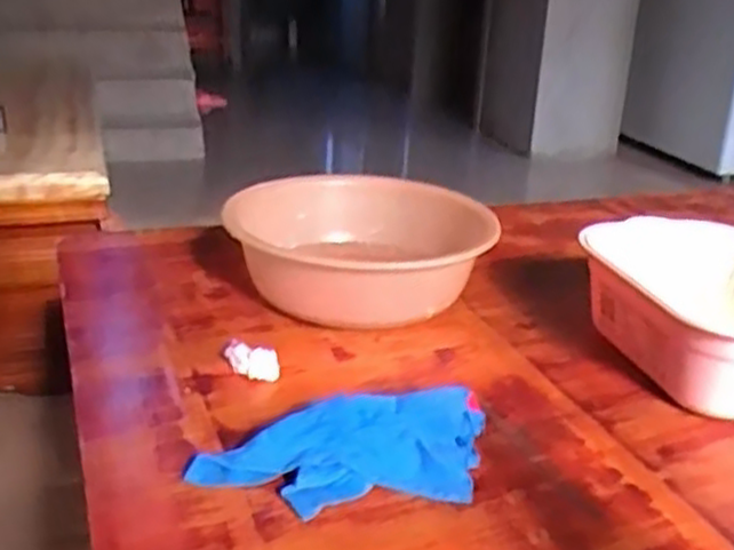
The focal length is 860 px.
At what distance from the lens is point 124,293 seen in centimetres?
103.8

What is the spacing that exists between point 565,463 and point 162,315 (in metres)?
0.486

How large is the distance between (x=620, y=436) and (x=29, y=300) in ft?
4.142

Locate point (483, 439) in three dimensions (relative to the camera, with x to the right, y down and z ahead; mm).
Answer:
(106, 151, 797)

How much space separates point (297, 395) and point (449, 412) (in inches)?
6.30

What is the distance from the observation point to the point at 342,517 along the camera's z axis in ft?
2.262

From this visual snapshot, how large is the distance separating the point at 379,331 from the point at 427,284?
7.7cm

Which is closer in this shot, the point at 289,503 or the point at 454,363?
the point at 289,503

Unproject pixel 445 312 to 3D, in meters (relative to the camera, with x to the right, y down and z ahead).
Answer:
(0.094, 0.045, 1.040)

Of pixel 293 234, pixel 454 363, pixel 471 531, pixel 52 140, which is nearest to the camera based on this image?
pixel 471 531

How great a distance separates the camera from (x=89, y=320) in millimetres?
978

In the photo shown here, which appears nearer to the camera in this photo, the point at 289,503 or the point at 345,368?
the point at 289,503

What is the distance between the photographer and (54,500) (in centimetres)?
189.7

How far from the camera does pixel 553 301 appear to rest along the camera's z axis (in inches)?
44.19

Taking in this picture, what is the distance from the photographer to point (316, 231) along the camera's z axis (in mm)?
1164

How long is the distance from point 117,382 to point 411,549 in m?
0.364

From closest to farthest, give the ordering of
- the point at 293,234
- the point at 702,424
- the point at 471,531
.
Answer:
the point at 471,531 < the point at 702,424 < the point at 293,234

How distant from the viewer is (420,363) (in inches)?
36.51

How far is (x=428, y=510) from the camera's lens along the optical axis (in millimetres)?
704

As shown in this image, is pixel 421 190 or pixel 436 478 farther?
pixel 421 190

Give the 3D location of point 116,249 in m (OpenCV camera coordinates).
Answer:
(-0.339, -0.034, 1.158)

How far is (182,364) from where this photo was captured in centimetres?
89.6

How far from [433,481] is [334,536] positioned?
4.11 inches
